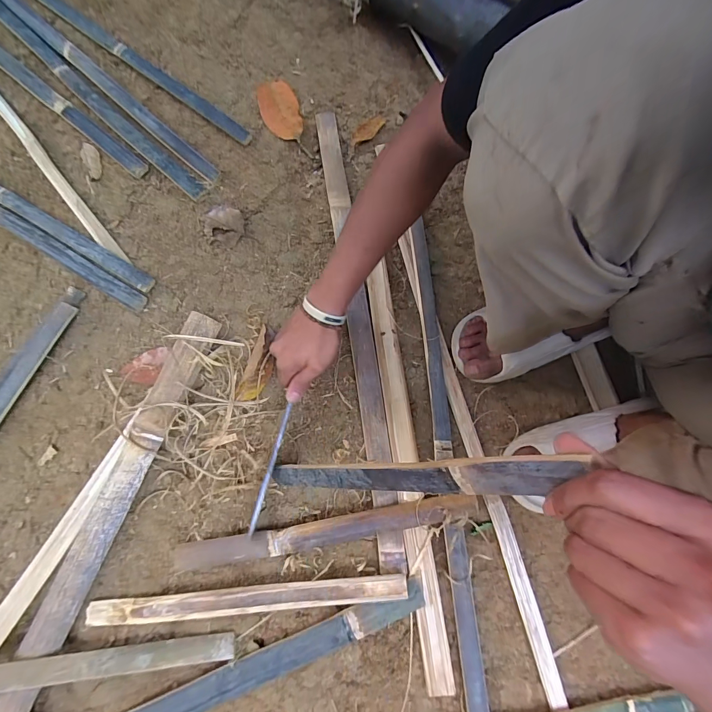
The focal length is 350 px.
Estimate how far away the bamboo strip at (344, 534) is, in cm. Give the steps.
Opposite edges: (172, 561), (478, 504)
Real size: about 40.9 cm
Size in the image = sqrt((478 - 172)^2 + (561 - 504)^2) = 311 px
Depth = focal length * real size / size in the image = 350 * 40.9 / 311 = 46.0 cm
